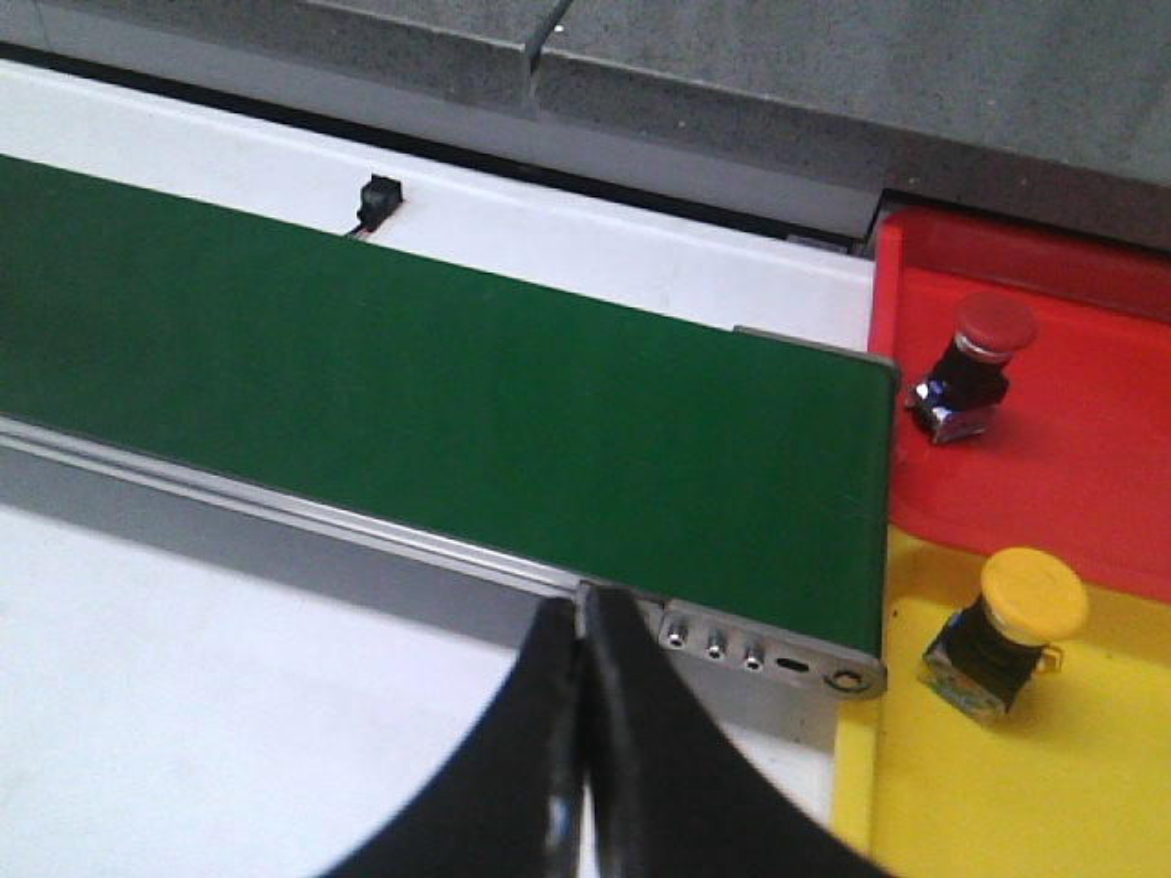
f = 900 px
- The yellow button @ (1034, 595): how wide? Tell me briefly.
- Probably around 3.7 cm.
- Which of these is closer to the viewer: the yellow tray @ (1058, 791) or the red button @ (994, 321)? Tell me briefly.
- The yellow tray is closer.
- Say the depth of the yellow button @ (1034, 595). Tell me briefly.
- About 33.1 cm from the camera.
